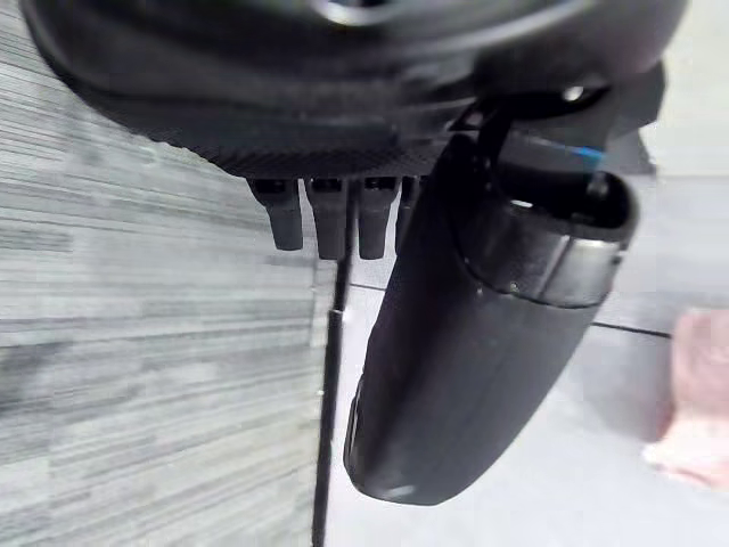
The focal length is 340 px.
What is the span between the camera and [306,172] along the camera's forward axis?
0.264 feet

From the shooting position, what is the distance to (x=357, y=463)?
0.248 feet

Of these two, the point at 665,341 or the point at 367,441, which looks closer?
the point at 367,441

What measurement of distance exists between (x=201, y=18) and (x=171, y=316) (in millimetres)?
689

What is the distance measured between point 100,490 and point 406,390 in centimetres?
77.6

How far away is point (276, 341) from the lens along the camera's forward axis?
0.79m

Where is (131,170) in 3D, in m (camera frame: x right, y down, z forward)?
(-0.400, -0.191, 0.555)

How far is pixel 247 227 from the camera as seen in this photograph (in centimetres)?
70.2

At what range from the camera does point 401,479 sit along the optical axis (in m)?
0.07

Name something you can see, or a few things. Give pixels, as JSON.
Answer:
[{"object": "towel", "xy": [697, 393]}]

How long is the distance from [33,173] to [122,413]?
15.44 inches

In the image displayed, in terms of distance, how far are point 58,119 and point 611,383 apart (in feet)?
2.90

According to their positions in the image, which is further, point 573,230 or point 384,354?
point 384,354

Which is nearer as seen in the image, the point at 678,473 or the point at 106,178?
the point at 678,473

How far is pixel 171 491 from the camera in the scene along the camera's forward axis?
0.67 m

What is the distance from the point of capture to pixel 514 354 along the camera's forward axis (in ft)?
0.17

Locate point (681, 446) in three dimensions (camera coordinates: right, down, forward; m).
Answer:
(0.355, 0.185, 0.407)

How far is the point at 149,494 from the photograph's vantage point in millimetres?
639
